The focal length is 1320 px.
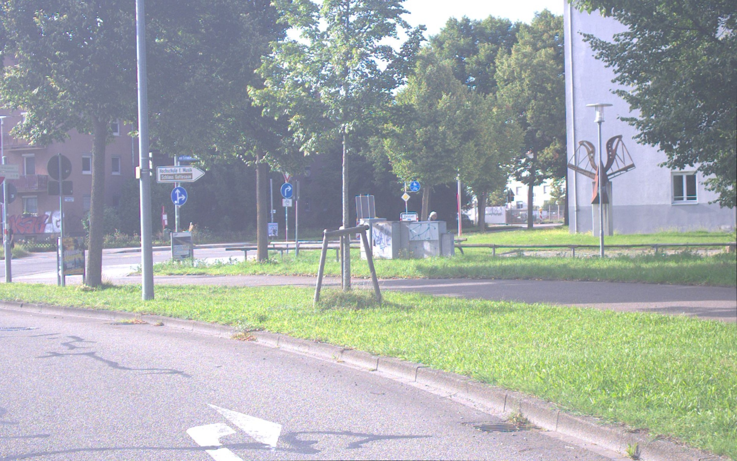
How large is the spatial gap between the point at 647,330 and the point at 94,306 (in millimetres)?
10586

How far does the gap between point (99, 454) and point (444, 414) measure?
9.46ft

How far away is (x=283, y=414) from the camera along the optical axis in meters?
10.1

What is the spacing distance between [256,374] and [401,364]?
1.41 metres

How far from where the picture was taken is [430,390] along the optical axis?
37.9 ft

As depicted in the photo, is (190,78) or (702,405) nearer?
(702,405)

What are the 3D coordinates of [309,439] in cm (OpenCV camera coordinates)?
(-39, 145, 903)

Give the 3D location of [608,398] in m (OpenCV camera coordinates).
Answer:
(1.79, 1.26, 9.70)

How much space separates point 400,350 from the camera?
1321 centimetres

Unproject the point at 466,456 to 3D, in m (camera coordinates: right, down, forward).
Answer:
(0.63, 1.45, 8.34)

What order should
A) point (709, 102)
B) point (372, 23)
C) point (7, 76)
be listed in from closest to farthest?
point (372, 23) → point (709, 102) → point (7, 76)

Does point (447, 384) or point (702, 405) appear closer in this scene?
point (702, 405)

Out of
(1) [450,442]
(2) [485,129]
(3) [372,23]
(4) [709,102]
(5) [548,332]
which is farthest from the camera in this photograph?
(2) [485,129]

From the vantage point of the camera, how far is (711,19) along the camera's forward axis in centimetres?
2274

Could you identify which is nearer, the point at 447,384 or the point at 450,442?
the point at 450,442

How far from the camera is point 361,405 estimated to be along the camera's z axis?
10.7m

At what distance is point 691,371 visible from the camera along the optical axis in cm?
1068

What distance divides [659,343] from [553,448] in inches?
210

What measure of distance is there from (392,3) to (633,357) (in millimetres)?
8307

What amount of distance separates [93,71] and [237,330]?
27.3ft

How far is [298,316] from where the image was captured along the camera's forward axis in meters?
17.6

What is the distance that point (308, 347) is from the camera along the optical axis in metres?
15.3

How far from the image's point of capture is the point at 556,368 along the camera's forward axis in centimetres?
1116
